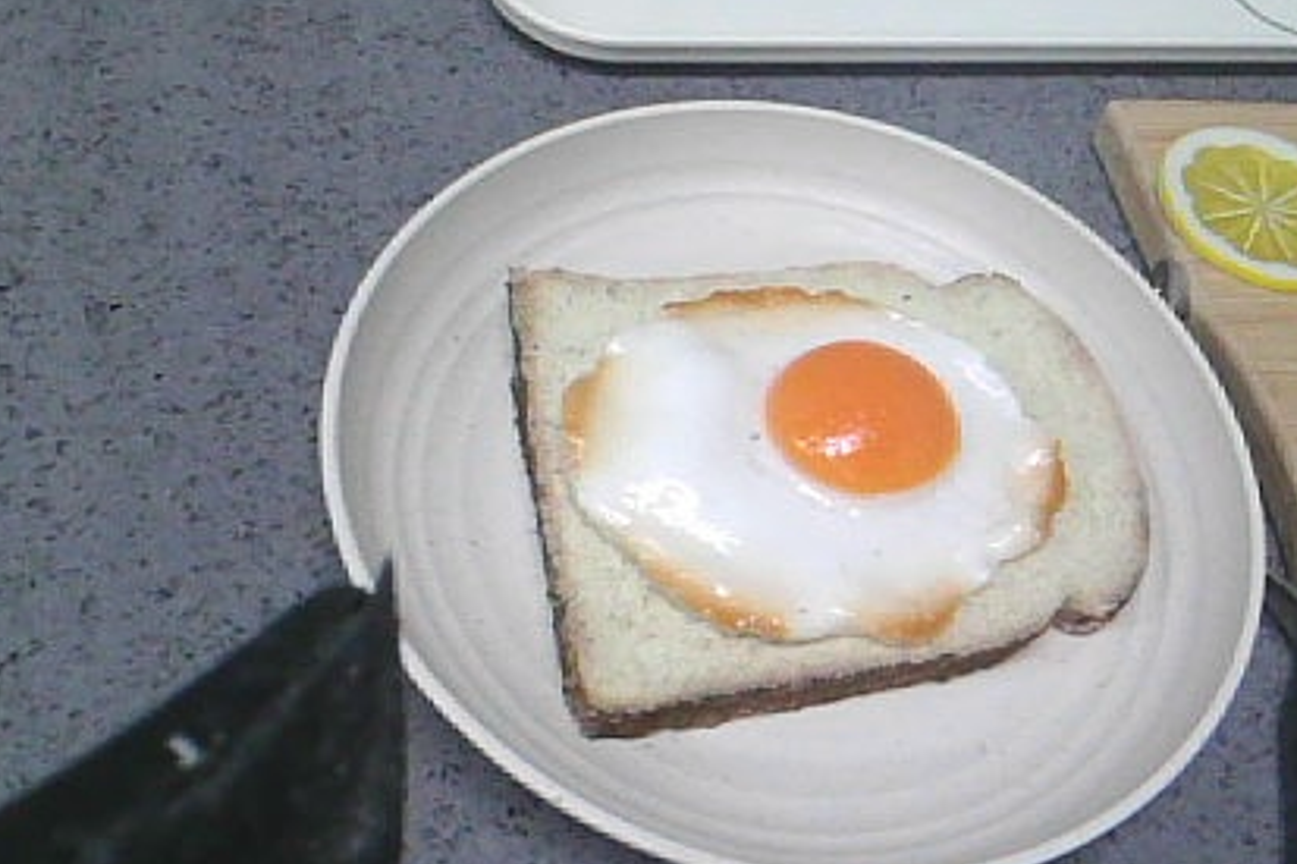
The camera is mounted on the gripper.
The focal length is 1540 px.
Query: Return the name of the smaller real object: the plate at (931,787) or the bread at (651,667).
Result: The bread
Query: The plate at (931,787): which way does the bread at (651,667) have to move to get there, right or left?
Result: Right
